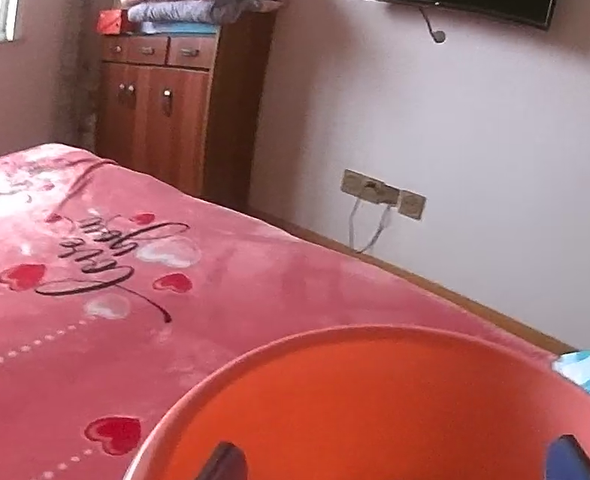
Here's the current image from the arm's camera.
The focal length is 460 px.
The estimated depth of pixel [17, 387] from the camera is 0.445 m.
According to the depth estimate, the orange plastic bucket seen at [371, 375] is 0.222 m from the camera.
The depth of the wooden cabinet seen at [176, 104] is 1.830 m.
